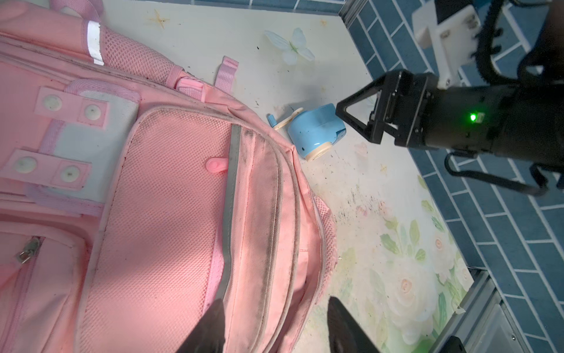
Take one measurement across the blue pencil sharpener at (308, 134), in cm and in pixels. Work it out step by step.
Actual size ≈ 7.5 cm
Edges: (304, 110), (313, 159)
Size in the image = sqrt((313 - 304)^2 + (159 - 110)^2) = 50 px
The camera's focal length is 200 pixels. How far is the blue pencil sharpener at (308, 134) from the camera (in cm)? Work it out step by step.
Depth = focal length * actual size / size in the image = 200 * 7.5 / 50 = 30.0 cm
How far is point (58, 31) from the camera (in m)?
0.226
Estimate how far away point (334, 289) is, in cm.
31.7
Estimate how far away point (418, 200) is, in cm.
46.5
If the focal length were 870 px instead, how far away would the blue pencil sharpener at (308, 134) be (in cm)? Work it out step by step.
Depth = focal length * actual size / size in the image = 870 * 7.5 / 50 = 130.5 cm
